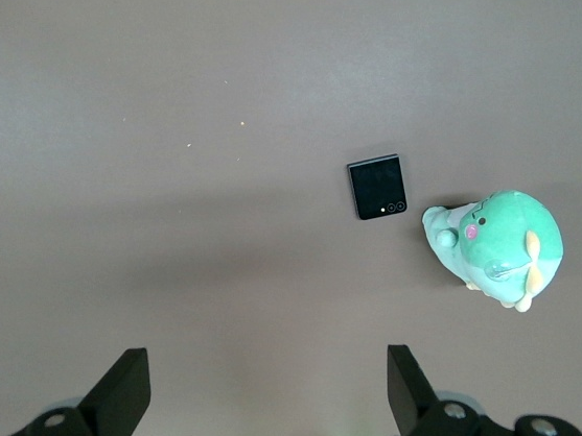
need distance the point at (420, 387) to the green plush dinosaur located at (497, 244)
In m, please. The distance is about 0.358 metres.
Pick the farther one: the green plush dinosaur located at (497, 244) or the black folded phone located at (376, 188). The black folded phone is deeper.
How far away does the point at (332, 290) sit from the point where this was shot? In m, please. The point at (332, 290) sits about 0.614 metres away.
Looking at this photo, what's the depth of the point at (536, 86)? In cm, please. 53.6 centimetres, roughly.
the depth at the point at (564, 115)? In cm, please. 54.3 centimetres from the camera.
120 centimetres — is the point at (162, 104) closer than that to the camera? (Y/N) Y.
